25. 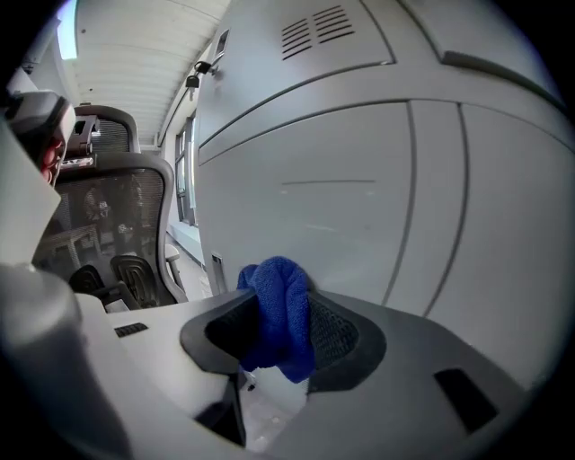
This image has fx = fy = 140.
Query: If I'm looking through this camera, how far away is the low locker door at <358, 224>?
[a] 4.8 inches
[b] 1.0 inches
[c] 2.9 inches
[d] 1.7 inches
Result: c
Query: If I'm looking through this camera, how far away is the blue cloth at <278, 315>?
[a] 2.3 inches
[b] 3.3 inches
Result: b
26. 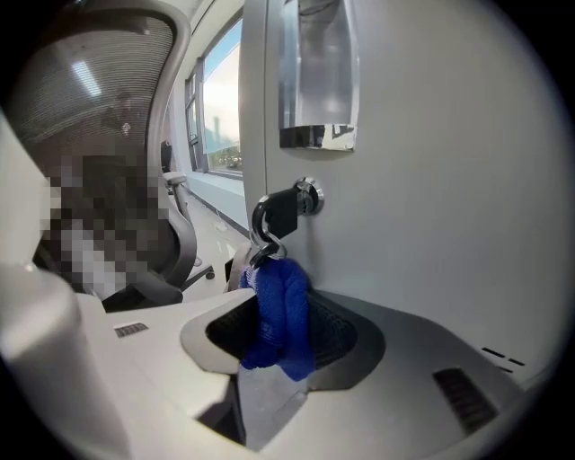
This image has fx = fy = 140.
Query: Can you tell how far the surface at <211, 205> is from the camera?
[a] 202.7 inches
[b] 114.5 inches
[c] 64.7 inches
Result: c
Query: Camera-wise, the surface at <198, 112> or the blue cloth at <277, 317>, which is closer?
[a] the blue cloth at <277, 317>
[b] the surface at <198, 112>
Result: a
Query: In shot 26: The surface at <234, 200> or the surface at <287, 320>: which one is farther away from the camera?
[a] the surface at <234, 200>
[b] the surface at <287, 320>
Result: a
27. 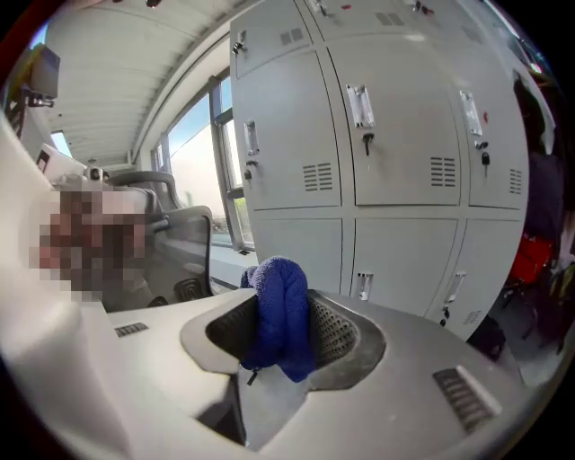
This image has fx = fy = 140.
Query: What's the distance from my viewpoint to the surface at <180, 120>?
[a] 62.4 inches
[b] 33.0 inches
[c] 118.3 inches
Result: a
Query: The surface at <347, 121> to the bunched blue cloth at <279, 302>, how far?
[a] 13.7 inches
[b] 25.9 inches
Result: a
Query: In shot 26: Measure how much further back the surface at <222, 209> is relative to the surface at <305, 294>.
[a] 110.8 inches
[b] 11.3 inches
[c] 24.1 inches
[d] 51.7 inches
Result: d
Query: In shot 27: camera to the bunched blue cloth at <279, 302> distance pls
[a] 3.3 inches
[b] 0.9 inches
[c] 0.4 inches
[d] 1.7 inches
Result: a
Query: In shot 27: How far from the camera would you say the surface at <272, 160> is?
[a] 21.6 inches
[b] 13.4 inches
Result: b
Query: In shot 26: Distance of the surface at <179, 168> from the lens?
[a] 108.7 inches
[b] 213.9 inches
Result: a
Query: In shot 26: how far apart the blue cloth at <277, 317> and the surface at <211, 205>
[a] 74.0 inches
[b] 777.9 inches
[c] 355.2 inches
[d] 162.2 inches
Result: a
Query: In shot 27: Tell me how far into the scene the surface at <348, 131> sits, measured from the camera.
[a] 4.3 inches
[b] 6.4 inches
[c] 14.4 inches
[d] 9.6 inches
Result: d
